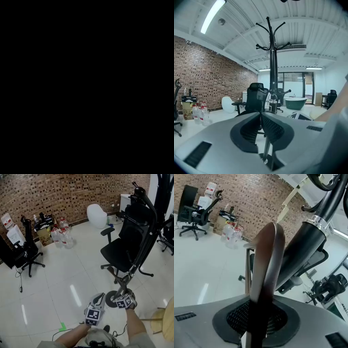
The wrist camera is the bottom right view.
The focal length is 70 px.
Prompt: Check: the surface at (297, 294) nearer than 200 centimetres to camera? Yes or no?
Response: no

Prompt: Check: the surface at (210, 215) nearer than 200 centimetres to camera? Yes or no?
Response: no

Prompt: Check: the surface at (240, 263) nearer than 200 centimetres to camera? Yes or no?
Response: no

Prompt: Check: the surface at (228, 233) nearer than 570 centimetres to camera? Yes or no?
Response: yes

